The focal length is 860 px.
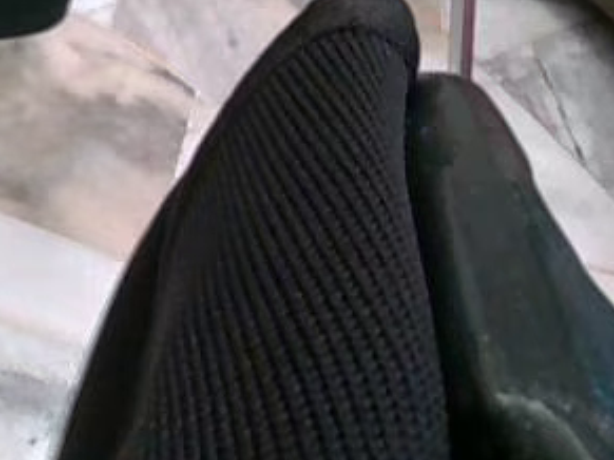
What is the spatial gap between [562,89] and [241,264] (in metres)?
1.329

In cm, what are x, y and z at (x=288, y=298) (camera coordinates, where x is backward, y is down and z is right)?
(-6.1, 0.5, -0.1)

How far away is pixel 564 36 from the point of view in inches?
54.88

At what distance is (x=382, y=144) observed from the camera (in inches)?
2.81

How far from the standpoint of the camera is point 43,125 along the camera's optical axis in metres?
1.036

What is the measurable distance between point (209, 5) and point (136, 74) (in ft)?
0.623

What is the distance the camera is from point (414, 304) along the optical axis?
63mm

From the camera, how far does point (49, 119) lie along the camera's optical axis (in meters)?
1.044

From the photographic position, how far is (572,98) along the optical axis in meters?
1.306

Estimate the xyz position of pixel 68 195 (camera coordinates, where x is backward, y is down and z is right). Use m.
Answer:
(-0.985, -0.042, -0.279)

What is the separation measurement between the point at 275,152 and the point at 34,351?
33.71 inches

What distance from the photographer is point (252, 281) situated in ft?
0.206

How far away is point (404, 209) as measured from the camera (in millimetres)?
68

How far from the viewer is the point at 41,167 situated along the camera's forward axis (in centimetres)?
100.0

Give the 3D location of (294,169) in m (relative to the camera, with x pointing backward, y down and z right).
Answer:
(-0.068, -0.005, -0.001)
